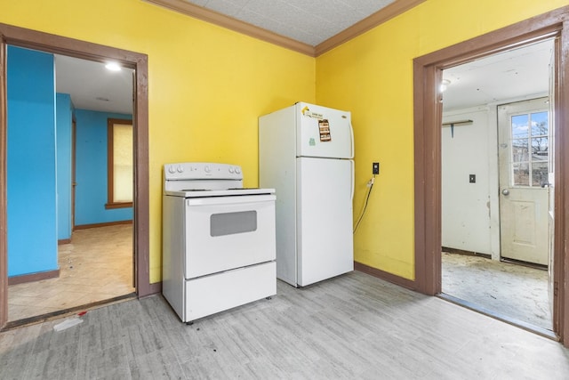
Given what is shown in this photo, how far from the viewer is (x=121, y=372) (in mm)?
1404

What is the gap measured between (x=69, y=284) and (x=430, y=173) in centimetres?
350

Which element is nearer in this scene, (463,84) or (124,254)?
(463,84)

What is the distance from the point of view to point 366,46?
276 cm

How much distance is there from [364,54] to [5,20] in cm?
284

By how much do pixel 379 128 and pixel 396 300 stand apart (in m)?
1.56

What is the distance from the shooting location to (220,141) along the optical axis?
2689 millimetres

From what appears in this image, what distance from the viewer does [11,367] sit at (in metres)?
1.45

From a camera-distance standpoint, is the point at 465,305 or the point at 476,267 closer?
the point at 465,305

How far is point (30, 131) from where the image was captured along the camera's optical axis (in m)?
2.84

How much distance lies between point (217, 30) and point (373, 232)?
8.21ft

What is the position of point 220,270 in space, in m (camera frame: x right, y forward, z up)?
(-0.46, 1.96, -0.57)

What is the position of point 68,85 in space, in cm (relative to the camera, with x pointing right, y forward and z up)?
(-326, 413, 157)

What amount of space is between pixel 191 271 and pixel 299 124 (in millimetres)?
1459

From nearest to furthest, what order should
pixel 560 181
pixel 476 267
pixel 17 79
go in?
pixel 560 181 < pixel 17 79 < pixel 476 267

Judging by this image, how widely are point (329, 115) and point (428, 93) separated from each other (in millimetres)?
840

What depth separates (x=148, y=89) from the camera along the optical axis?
7.50 feet

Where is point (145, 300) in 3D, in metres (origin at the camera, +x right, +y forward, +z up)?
(-1.14, 2.24, -0.91)

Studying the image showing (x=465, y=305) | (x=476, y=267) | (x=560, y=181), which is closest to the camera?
(x=560, y=181)

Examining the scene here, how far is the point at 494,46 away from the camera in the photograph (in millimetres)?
1922

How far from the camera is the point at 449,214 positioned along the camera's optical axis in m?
4.21

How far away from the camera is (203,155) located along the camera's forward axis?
258 centimetres

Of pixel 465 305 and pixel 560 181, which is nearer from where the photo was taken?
pixel 560 181
